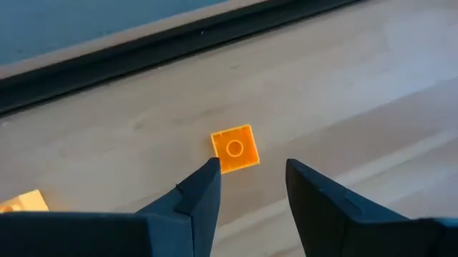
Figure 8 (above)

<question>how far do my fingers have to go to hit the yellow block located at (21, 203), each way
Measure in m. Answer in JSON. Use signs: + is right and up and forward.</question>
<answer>{"right_m": -0.155, "up_m": -0.047, "forward_m": 0.035}</answer>
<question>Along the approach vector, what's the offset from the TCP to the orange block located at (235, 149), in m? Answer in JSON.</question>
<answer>{"value_m": 0.079}</answer>
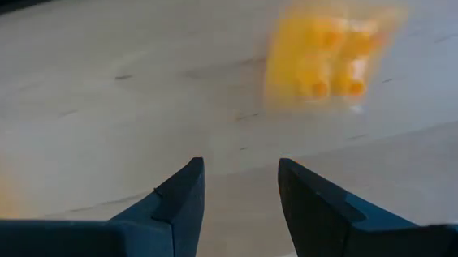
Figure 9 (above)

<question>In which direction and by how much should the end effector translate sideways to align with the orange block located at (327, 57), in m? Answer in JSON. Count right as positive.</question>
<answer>{"right_m": 0.039}</answer>
